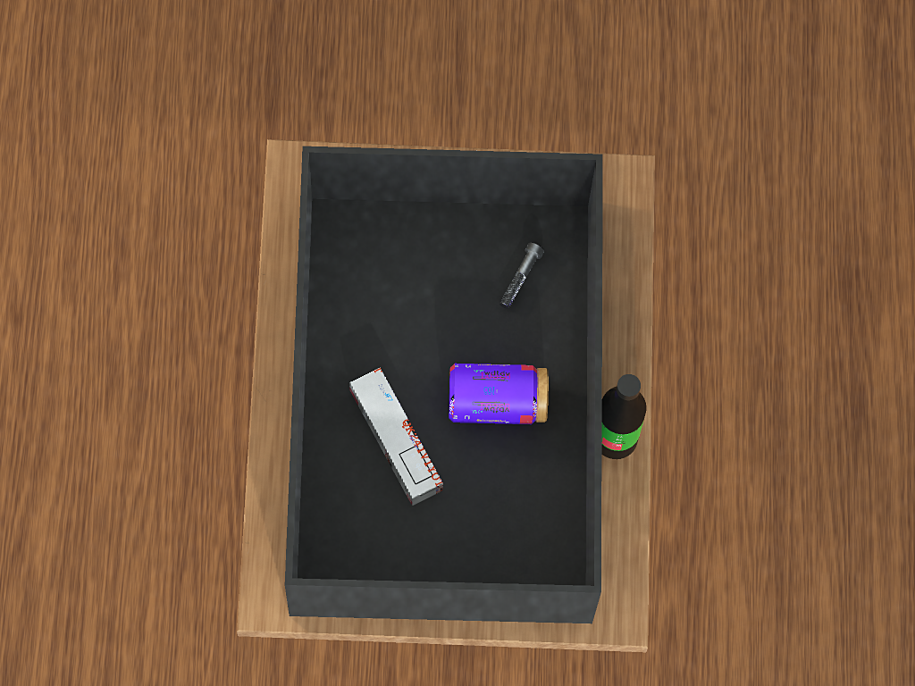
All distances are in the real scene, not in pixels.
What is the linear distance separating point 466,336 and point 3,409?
0.996m

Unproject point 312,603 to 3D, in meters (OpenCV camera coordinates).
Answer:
(-0.188, 0.337, 3.718)

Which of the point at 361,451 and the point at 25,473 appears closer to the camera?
the point at 361,451

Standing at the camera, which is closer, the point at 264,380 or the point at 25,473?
the point at 264,380

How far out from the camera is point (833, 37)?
482.1cm

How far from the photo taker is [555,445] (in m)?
3.870

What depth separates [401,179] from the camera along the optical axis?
12.801 feet

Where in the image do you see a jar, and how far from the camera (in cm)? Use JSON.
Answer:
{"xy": [498, 394], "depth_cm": 381.0}

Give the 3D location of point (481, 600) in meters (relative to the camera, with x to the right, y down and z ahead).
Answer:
(0.030, 0.331, 3.686)

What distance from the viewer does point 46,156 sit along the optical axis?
472.0cm

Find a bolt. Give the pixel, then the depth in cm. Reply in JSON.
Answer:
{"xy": [522, 273], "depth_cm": 392.7}

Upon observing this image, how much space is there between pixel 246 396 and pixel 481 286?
0.768 metres

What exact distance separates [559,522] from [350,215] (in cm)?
52.1

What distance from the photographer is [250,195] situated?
470.6 centimetres

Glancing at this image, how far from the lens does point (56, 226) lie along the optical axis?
15.356 feet

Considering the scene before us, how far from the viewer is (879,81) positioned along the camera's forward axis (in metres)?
4.796

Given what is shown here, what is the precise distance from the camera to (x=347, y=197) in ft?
13.027

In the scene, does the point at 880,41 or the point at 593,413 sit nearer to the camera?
the point at 593,413

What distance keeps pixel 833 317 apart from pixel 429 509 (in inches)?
42.48
